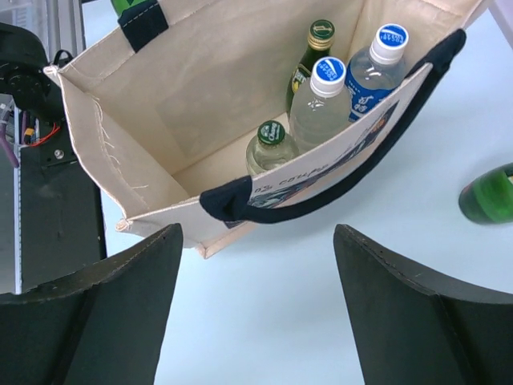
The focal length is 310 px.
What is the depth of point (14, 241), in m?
0.469
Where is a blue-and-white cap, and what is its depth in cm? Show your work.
Location: (390, 40)
Opposite edges: (374, 37), (404, 50)
Apparent size = sqrt((404 - 374)**2 + (50 - 37)**2) = 33 px
True size ~ 2.9 cm
Distance from the camera = focal length * true size / apparent size = 310 * 2.9 / 33 = 27.2 cm
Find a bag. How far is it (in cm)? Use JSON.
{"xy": [168, 99], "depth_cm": 34.1}
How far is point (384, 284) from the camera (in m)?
0.091
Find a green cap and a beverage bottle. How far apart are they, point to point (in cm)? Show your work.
Green cap: pixel (271, 131), depth ~ 30.7 cm
Beverage bottle: pixel (321, 104), depth ~ 30.5 cm
Difference across the image ~ 5.6 cm
Depth difference = 30.7 - 30.5 = 0.2 cm
Distance = sqrt(difference across the image**2 + depth difference**2) = sqrt(5.6**2 + 0.2**2) = 5.6 cm
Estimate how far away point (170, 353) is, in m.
0.416
